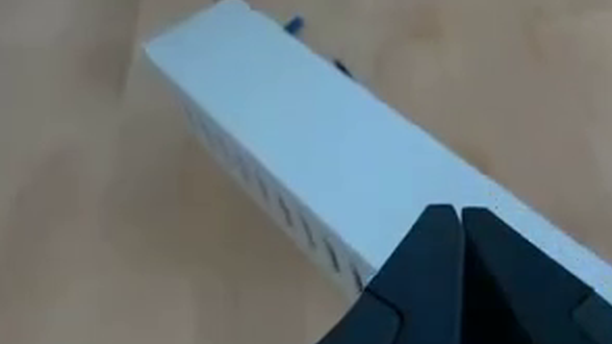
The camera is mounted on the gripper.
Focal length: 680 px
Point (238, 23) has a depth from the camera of 30 centimetres.
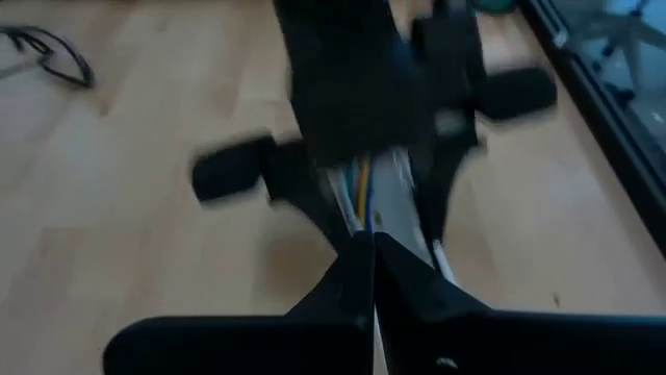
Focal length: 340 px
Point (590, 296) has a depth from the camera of 23 centimetres.
